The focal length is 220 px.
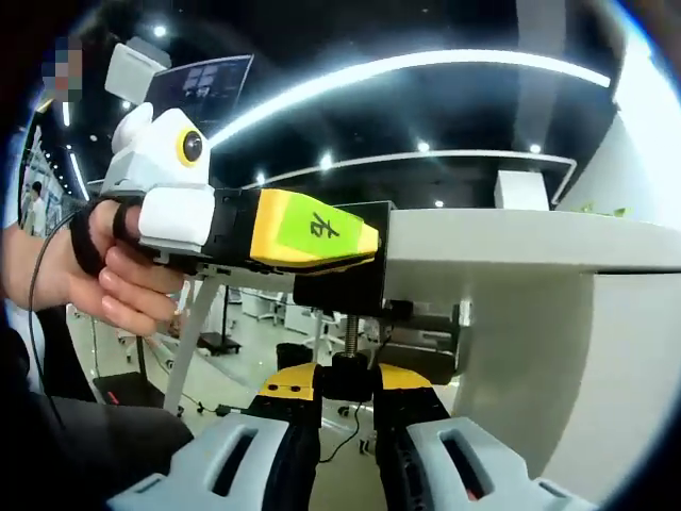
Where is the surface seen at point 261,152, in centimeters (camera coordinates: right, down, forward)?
(-168.9, -193.2, 363.3)

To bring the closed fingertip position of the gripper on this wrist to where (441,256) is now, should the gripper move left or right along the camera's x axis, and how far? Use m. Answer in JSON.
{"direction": "right", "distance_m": 0.027}

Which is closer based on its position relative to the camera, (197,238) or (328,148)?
(197,238)

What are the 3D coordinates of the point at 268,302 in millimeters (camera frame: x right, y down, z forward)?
(-1419, 794, 3600)

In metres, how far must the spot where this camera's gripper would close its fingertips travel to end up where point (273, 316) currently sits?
3.734

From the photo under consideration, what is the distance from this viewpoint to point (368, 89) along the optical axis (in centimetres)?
218.3

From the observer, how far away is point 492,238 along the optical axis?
0.268 feet

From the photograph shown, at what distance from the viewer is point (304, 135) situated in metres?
3.175

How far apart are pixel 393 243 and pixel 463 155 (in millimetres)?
3599

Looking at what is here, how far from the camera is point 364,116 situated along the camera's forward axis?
104.19 inches

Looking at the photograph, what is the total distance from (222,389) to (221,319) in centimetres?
105.8

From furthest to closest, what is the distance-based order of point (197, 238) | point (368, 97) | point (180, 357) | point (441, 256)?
point (368, 97), point (180, 357), point (441, 256), point (197, 238)

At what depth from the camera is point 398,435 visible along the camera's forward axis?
0.175ft

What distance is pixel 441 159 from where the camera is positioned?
10.278 ft

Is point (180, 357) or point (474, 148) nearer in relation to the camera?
point (180, 357)

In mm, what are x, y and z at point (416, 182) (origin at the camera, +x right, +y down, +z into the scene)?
(1212, -1382, 3936)

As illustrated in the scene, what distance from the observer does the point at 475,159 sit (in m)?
2.868

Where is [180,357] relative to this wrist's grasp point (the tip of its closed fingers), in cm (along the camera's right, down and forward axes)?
(-58.1, 28.0, 40.0)

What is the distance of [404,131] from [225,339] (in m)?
3.343

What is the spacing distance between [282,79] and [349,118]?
3.619ft

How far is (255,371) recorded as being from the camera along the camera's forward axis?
4.785 ft

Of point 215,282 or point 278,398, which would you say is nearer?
point 278,398

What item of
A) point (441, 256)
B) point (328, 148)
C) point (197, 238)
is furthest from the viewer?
point (328, 148)

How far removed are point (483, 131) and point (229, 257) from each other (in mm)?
3336

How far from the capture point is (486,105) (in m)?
1.888

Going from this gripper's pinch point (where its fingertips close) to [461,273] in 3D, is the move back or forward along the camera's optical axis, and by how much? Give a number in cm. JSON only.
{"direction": "back", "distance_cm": 2.4}

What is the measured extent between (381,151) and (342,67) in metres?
1.610
